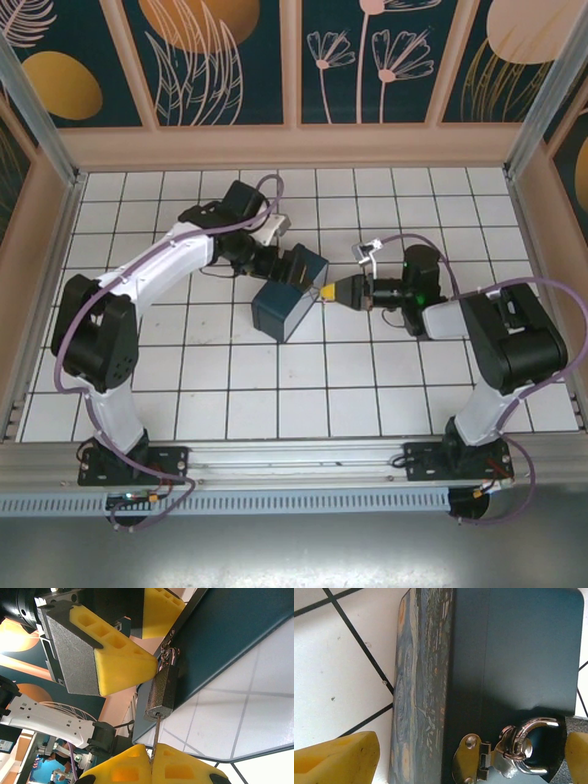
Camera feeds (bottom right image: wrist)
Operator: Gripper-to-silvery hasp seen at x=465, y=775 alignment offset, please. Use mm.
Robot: left by 3 mm and down by 4 mm
